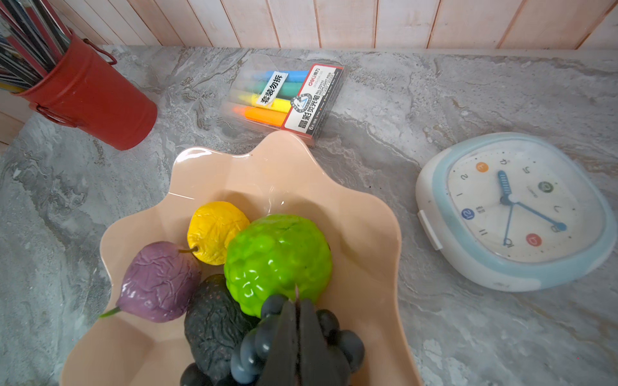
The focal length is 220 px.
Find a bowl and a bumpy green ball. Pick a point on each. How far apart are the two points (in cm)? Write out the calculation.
Bowl: pixel (134, 351), depth ≈ 18.1 cm
Bumpy green ball: pixel (280, 258), depth ≈ 13.4 cm
Gap in the image plane ≈ 15.2 cm
Depth gap = 18.1 - 13.4 = 4.7 cm
Distance = √(gap in the image plane² + depth gap²) = √(15.2² + 4.7²) = 15.9 cm
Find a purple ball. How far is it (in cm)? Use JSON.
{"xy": [162, 279], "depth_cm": 15.8}
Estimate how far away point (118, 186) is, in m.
0.312
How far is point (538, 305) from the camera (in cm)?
15.0
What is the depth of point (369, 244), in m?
0.142
